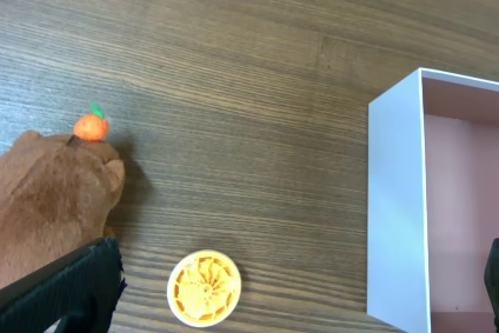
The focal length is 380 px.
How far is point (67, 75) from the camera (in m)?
0.307
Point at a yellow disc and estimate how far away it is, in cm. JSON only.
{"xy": [204, 287], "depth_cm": 27.0}
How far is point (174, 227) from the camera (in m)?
0.299
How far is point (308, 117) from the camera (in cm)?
35.6
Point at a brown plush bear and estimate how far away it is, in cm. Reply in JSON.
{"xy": [37, 202], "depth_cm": 20.8}
